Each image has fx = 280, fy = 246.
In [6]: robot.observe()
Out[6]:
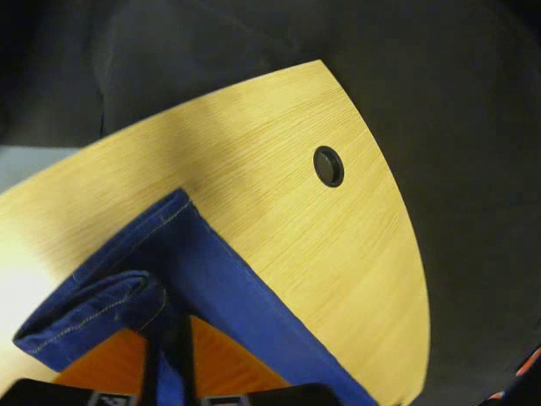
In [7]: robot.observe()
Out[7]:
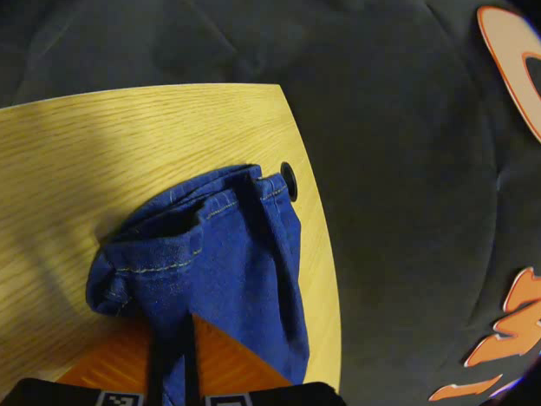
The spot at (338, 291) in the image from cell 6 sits 35.9 cm from the camera.
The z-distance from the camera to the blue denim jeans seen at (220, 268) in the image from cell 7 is 18.7 cm.
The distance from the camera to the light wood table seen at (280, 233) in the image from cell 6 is 30.7 cm.
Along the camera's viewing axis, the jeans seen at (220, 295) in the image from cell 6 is 24.5 cm out.
